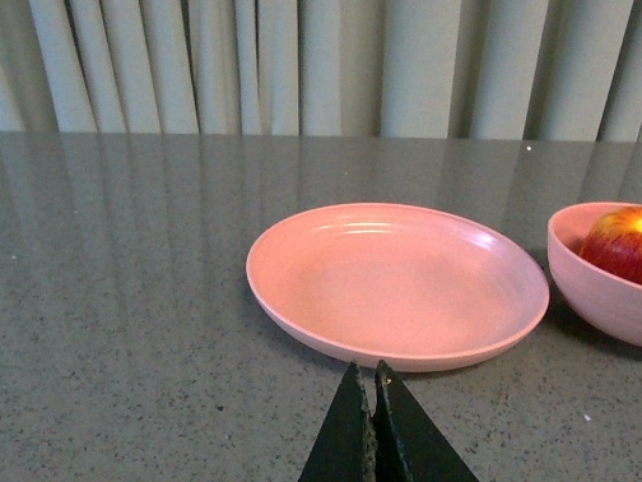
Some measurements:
the plate located at (394, 279) depth from viewpoint = 36.4 centimetres
camera distance difference the surface at (320, 10) vs the surface at (505, 375) = 35.3 centimetres
sensor-to-bowl located at (632, 305) distance = 27.1 centimetres
depth to the surface at (629, 179) = 60.2 centimetres
farther object (the surface at (601, 35) | the surface at (320, 244)) = the surface at (601, 35)
real distance the plate located at (394, 279) to the bowl located at (632, 305) = 14.7 centimetres
3D dist the surface at (330, 172) to the surface at (505, 375) = 35.7 centimetres
the surface at (87, 45) distance to camera = 65.2 centimetres
